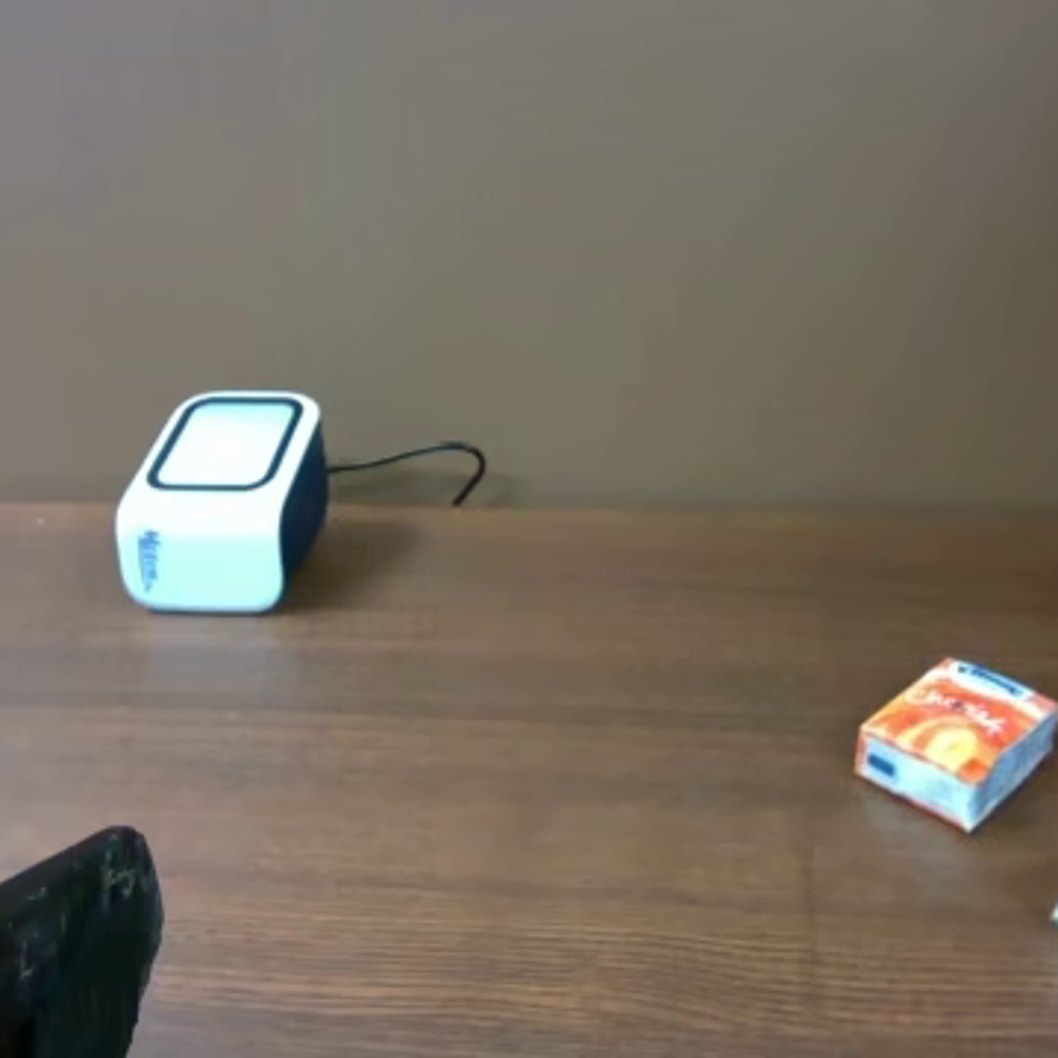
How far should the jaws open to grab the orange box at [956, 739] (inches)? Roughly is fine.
I'd say 2 in.
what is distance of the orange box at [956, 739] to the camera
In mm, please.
About 367 mm from the camera.
